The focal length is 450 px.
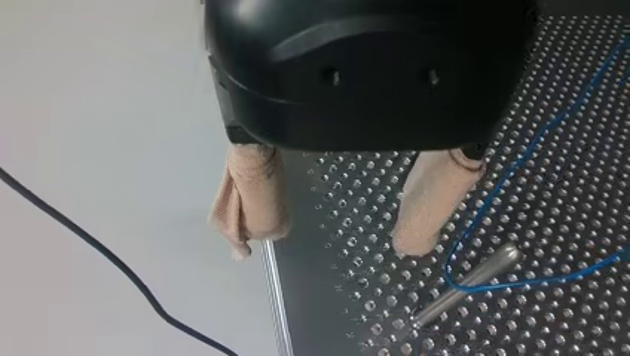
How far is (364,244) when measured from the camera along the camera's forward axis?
41.2cm

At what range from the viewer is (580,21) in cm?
64.0

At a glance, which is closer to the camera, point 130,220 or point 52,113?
point 130,220

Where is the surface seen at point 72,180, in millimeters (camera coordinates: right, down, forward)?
(-227, -11, 416)

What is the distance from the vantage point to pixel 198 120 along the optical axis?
0.48 metres

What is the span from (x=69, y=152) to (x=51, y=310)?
0.524 ft

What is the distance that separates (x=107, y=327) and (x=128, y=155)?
171 millimetres

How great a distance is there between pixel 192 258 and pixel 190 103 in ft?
0.62

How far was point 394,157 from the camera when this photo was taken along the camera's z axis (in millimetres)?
466

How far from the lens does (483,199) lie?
0.46 meters

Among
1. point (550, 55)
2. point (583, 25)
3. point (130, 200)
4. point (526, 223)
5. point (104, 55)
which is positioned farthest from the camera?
point (583, 25)

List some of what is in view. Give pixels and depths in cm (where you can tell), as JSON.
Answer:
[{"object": "post", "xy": [477, 276], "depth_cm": 28.3}, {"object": "cable", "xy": [522, 157]}]

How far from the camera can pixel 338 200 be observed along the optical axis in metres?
0.43

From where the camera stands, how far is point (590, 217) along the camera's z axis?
0.47 meters

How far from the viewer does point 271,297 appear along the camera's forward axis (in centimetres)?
37.7

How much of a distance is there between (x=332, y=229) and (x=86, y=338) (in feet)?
0.70

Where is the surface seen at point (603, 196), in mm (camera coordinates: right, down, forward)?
(307, 5, 490)

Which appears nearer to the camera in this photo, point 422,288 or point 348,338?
point 348,338
